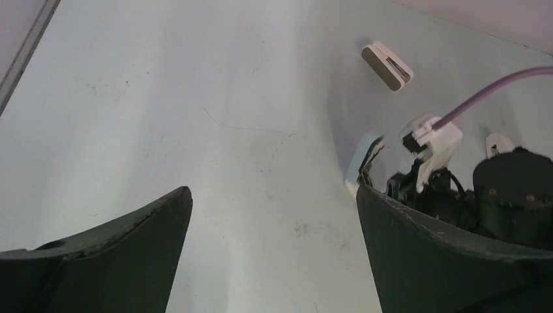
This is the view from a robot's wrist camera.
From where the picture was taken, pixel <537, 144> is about sixty centimetres away.
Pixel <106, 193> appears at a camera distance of thirty-four centimetres.
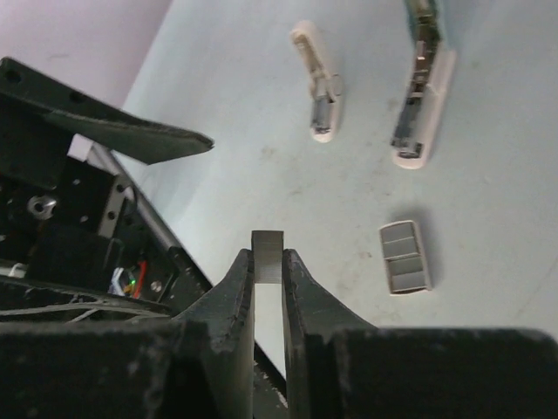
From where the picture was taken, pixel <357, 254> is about thirty-four centimetres away.
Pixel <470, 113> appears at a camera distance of thirty centimetres.
